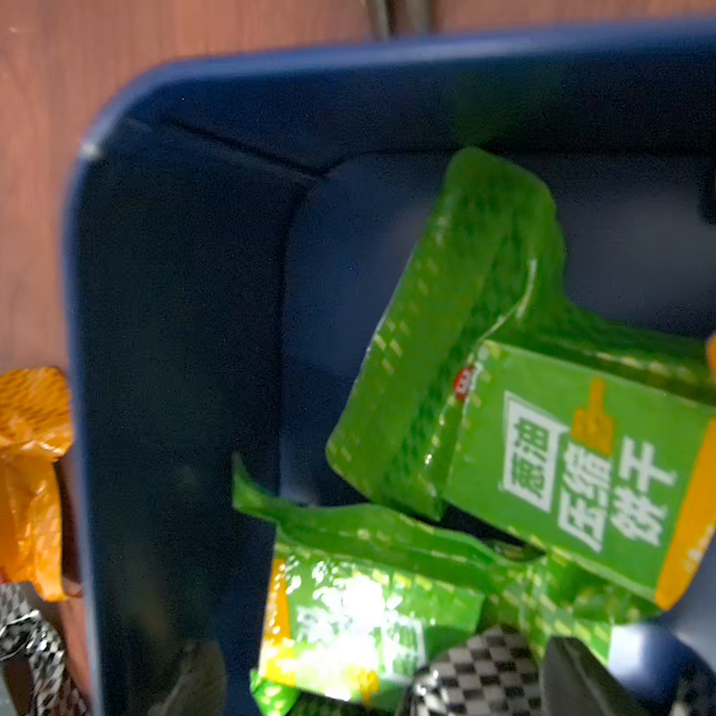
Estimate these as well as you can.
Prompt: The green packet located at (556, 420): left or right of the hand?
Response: right

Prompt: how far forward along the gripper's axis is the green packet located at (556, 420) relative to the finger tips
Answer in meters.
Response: 0.006 meters

